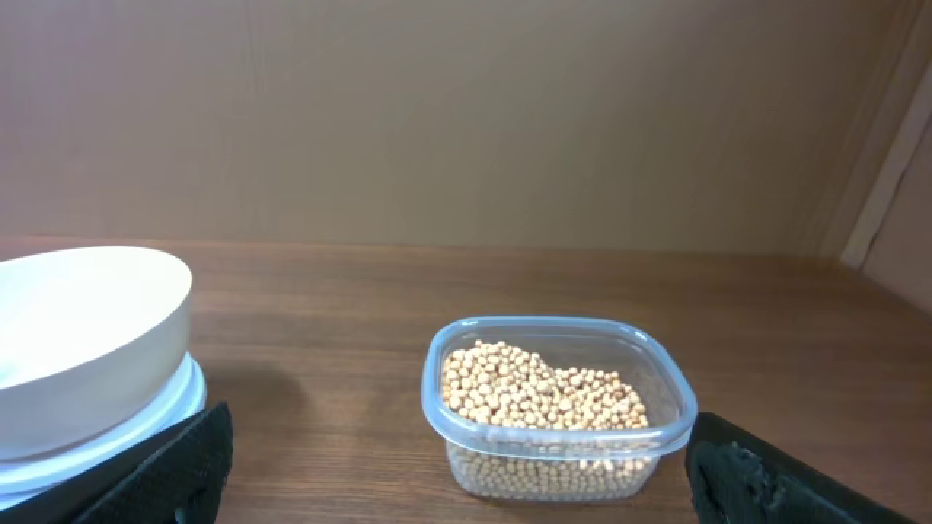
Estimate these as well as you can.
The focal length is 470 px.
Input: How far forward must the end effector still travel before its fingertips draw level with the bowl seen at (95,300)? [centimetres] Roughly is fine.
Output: about 24 centimetres
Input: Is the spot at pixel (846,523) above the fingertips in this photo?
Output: no
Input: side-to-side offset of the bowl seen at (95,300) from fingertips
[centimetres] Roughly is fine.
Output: left by 28 centimetres
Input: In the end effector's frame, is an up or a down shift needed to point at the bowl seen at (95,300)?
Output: down
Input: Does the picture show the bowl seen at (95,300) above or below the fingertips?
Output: above
